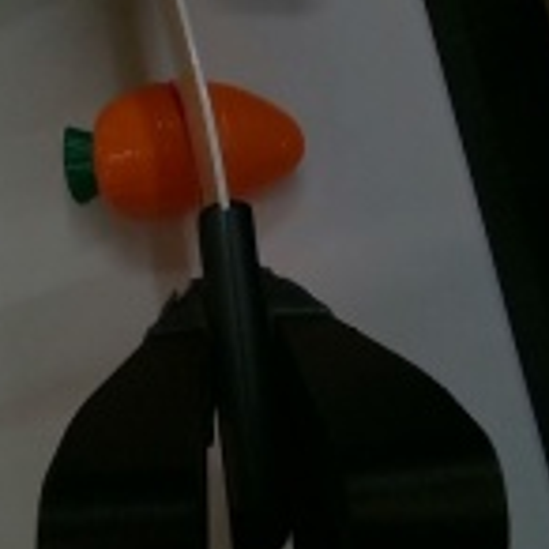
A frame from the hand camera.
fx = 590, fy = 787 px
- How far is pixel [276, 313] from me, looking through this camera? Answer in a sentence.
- In camera coordinates, pixel [276, 313] has a depth of 11.4 centimeters.
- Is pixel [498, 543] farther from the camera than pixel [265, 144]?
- nope
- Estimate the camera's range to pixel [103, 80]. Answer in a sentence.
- Seen from the camera, pixel [103, 80] lies at a depth of 23.6 centimeters.
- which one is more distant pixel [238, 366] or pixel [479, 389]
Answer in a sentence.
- Out of pixel [238, 366] and pixel [479, 389], the one further from the camera is pixel [479, 389].
